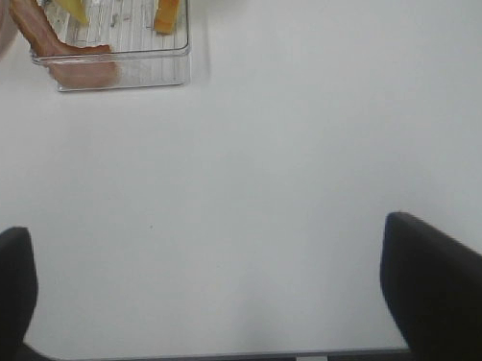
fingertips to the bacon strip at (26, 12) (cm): 13.4 left; 2.1 up; 29.7 forward
